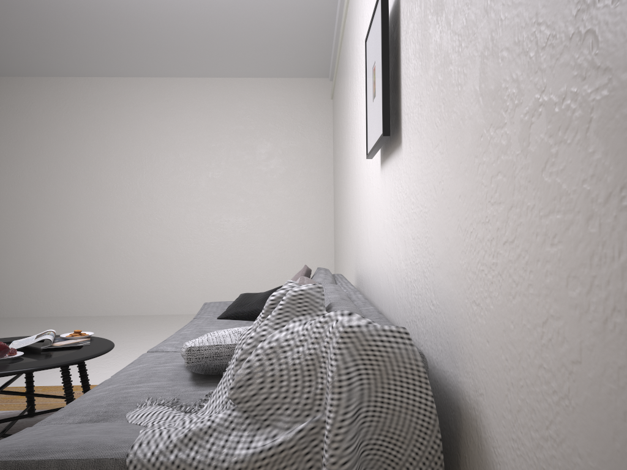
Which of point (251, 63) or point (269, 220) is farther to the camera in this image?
point (269, 220)

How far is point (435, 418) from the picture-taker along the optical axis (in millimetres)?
1211

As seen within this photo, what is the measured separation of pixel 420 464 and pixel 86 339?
7.30 ft

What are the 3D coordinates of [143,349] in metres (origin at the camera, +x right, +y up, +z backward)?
(-1.74, -1.03, -4.94)

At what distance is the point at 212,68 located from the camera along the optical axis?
23.0 ft

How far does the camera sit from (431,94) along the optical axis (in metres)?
1.52

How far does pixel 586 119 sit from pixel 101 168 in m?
7.51

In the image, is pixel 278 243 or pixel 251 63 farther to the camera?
pixel 278 243

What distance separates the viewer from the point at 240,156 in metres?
7.39

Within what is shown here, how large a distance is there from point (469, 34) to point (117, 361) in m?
4.11

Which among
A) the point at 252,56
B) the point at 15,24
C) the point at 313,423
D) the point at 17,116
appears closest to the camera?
the point at 313,423

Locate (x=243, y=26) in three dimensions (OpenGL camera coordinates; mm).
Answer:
(-958, 2180, -5656)

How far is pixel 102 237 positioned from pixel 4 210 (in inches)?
52.6

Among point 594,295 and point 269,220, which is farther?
point 269,220

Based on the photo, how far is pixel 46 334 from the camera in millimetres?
2776

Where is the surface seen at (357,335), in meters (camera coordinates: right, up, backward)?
(0.05, -0.22, -1.20)

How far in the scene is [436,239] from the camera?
148 centimetres

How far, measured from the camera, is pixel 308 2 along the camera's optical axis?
5.09m

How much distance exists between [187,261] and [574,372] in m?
7.01

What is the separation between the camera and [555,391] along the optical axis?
777 millimetres

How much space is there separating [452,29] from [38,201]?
24.0ft

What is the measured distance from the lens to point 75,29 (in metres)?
5.69

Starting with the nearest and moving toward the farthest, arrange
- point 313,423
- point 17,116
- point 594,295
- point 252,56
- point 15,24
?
point 594,295 < point 313,423 < point 15,24 < point 252,56 < point 17,116
